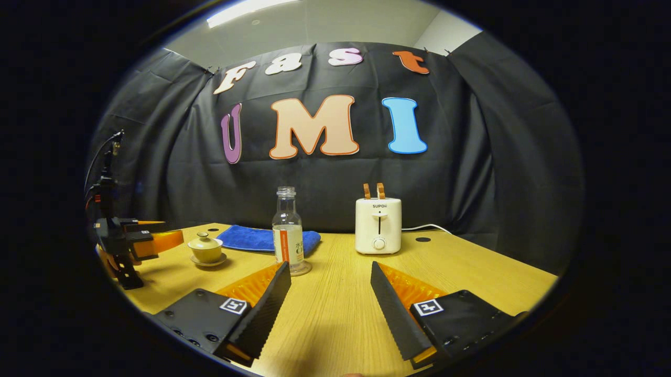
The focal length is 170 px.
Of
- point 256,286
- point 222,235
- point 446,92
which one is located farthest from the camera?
point 446,92

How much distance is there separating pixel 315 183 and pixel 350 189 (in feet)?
0.472

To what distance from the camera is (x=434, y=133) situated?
0.592 metres

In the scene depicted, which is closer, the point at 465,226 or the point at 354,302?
the point at 354,302

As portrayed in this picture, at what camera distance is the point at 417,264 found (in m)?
0.339

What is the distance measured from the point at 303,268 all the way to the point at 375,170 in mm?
481

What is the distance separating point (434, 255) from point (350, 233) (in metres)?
0.394

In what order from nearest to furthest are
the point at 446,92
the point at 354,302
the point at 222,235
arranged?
the point at 354,302, the point at 222,235, the point at 446,92

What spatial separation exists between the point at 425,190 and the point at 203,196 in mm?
1171

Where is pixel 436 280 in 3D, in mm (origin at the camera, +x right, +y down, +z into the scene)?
(198, 197, 244)

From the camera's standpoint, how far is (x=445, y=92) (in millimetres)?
571

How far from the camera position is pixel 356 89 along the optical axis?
63.9cm

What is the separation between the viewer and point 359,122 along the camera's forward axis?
638 mm

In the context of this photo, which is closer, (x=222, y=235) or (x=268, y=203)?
(x=222, y=235)

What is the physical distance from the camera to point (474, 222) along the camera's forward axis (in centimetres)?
56.9

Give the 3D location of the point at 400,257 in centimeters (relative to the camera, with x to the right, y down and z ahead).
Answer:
(17.0, 19.9, 39.4)

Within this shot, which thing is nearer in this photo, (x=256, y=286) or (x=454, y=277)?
(x=256, y=286)

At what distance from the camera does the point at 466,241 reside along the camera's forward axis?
43.5cm

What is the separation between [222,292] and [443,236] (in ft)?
2.262

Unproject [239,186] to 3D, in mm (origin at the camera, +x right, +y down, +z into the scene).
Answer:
(-479, -37, 725)

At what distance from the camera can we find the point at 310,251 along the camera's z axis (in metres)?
0.471

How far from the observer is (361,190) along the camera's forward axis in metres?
0.657

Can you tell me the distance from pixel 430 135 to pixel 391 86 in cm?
33.2
